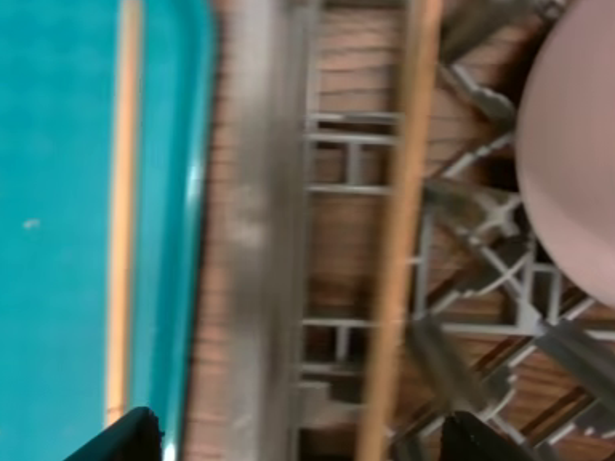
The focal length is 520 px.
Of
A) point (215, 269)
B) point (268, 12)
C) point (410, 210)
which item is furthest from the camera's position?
point (215, 269)

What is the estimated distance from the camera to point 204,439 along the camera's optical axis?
22.4 centimetres

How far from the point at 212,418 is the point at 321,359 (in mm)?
57

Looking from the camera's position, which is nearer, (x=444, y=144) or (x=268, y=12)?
(x=268, y=12)

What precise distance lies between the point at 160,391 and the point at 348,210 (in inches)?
4.38

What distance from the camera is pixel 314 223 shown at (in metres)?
0.210

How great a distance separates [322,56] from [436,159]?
5.8cm

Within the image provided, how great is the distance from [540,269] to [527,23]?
0.301 ft

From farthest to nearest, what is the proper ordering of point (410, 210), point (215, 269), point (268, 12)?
point (215, 269) → point (410, 210) → point (268, 12)

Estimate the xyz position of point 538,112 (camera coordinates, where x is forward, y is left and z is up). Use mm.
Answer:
(154, -68, 34)

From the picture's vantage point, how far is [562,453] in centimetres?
21.9

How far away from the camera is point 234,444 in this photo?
4.80 inches

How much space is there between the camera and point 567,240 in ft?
0.510

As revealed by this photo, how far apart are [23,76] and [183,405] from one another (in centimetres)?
15.0

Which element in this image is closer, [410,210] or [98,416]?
[410,210]

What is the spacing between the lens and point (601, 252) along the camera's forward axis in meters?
0.146

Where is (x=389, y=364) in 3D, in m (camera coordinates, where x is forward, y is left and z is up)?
(0.202, -0.032, -0.052)

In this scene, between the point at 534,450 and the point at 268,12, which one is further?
the point at 534,450

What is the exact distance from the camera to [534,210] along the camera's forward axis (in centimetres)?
16.3

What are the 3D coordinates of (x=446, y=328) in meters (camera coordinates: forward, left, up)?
(0.206, -0.055, -0.039)

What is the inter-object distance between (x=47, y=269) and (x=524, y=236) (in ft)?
0.629

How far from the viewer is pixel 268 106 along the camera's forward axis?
0.112 metres

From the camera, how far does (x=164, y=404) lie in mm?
220
